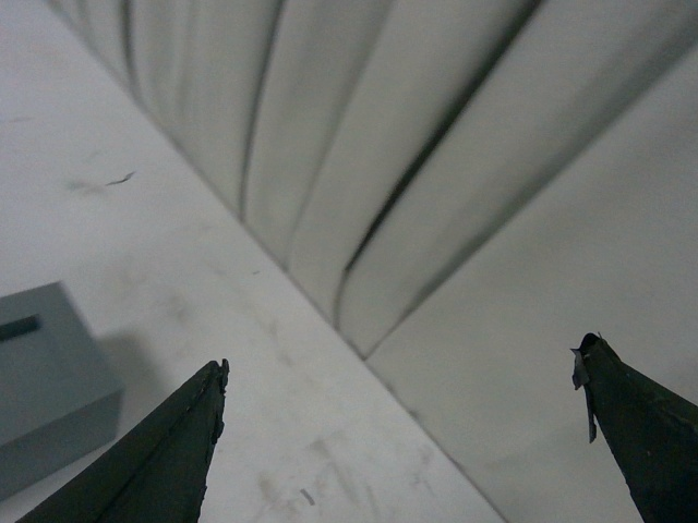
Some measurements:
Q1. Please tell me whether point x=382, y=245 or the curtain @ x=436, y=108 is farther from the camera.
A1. point x=382, y=245

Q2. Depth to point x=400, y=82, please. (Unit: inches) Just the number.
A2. 10.6

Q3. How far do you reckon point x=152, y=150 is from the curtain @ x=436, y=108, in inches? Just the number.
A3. 15.9

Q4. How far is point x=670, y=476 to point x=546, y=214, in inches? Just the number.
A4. 7.3

